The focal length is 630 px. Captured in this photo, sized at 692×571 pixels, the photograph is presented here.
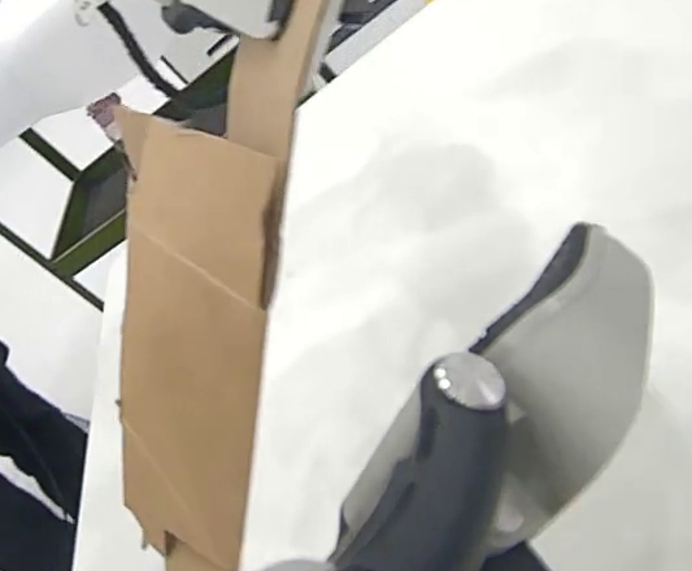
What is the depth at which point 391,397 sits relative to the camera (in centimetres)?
41.3

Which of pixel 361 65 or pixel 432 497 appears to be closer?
pixel 432 497

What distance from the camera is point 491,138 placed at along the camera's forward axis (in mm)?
472

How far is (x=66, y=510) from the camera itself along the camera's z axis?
0.985 metres

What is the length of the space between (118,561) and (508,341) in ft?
1.543

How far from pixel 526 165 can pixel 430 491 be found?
0.395m

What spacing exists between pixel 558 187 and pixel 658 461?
0.555 ft

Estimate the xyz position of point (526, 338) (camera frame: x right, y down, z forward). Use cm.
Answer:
(2.2, 0.6, 8.7)

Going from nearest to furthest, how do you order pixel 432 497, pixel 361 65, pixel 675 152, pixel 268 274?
1. pixel 432 497
2. pixel 268 274
3. pixel 675 152
4. pixel 361 65

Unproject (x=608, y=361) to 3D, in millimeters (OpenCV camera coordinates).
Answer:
(31, 9, 88)

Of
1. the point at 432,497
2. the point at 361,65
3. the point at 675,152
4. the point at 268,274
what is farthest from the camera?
the point at 361,65

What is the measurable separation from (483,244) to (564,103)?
0.113 m

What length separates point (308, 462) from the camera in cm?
42.3

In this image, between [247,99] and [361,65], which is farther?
[361,65]

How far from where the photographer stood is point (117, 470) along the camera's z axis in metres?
0.522

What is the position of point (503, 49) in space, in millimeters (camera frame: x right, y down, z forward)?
(122, -186, 509)

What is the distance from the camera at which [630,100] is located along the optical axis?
1.382 feet

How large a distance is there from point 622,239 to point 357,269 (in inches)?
6.80

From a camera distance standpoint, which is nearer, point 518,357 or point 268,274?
point 518,357

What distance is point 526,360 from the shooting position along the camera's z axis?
3.41 inches

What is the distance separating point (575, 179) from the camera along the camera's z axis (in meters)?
0.415

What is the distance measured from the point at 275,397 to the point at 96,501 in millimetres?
196

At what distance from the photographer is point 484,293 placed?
0.412 meters
